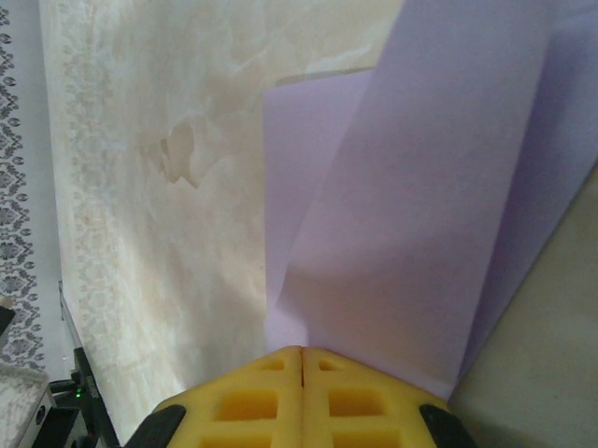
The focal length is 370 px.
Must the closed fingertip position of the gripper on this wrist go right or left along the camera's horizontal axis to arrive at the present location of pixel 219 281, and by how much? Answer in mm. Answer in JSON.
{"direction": "left", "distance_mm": 32}

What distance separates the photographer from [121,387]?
314 millimetres

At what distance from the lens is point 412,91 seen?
0.062 meters

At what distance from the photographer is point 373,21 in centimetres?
7.5

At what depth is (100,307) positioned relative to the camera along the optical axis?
353 mm

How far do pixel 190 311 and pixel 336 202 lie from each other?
0.118 m

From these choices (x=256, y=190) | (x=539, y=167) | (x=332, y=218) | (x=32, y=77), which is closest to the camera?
(x=539, y=167)

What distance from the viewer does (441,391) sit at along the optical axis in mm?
69

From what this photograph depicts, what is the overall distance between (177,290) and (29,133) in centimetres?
56.5

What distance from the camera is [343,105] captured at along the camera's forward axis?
80 millimetres

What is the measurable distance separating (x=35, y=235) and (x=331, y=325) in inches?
27.42

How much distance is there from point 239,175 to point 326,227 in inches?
2.11

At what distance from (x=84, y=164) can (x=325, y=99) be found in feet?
1.105

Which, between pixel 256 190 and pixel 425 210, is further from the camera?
pixel 256 190

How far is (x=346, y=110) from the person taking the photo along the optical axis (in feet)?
0.261

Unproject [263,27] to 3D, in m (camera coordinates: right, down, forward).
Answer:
(-0.010, -0.057, 0.104)

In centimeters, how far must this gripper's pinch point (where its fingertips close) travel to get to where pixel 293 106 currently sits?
6.7

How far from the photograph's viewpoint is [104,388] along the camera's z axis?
385 millimetres

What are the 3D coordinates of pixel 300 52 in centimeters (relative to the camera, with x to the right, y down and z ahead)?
(0.0, -4.5, 9.3)

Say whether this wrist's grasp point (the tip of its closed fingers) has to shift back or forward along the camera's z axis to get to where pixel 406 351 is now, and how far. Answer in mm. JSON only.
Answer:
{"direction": "back", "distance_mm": 21}

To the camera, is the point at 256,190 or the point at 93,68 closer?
the point at 256,190

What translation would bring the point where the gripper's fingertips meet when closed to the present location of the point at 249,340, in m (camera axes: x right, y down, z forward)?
(-0.018, 0.004, 0.035)

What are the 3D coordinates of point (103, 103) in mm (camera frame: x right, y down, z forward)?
(-143, -92, 267)

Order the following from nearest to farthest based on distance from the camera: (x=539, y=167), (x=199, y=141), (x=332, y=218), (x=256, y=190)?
(x=539, y=167) → (x=332, y=218) → (x=256, y=190) → (x=199, y=141)

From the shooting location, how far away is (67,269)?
1.732 feet

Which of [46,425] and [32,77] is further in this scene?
[32,77]
